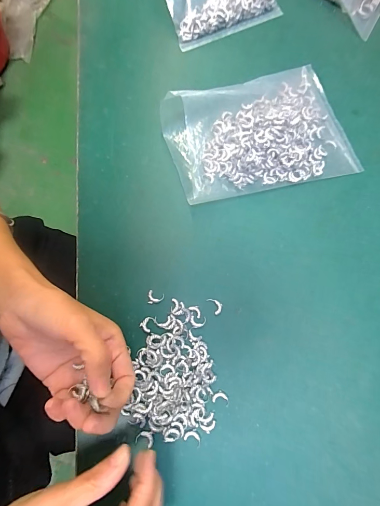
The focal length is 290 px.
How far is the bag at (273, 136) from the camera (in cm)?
31.8
